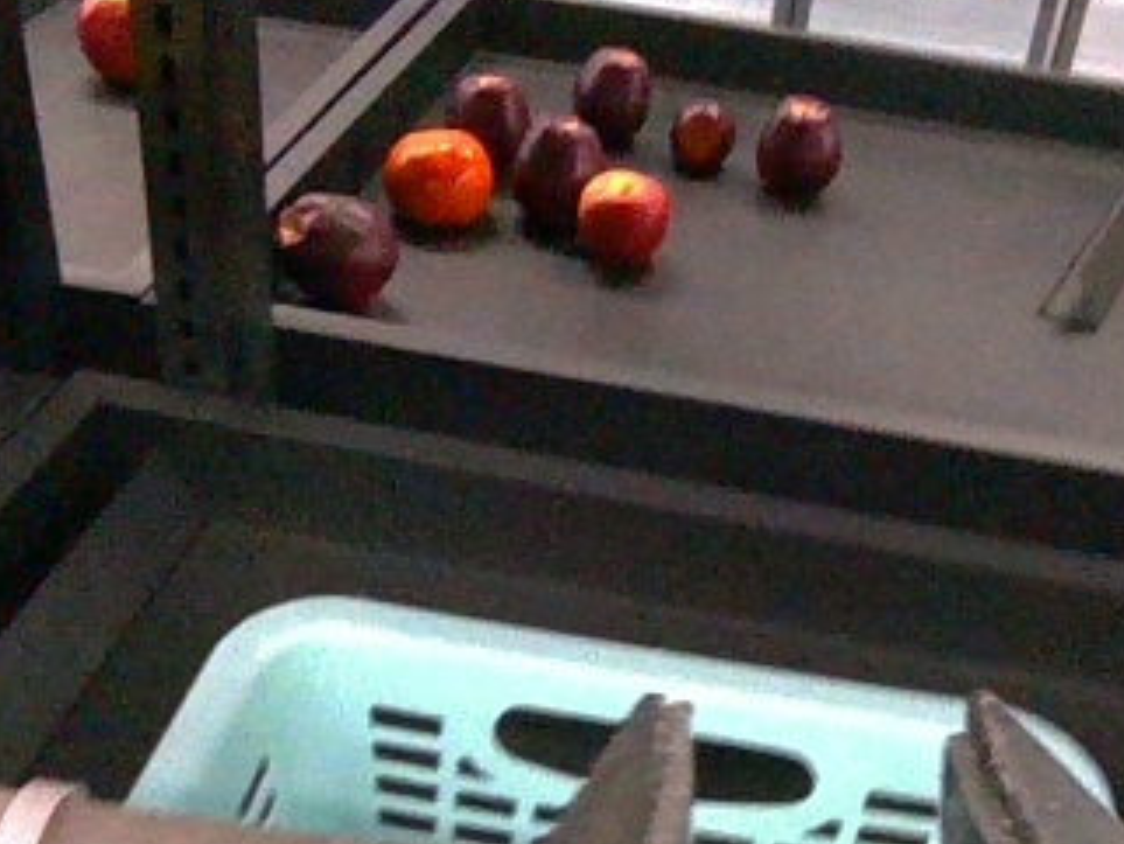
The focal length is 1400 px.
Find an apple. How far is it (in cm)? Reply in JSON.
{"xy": [625, 204], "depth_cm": 109.0}
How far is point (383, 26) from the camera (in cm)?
134.4
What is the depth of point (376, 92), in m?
1.208
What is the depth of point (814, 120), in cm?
122.9
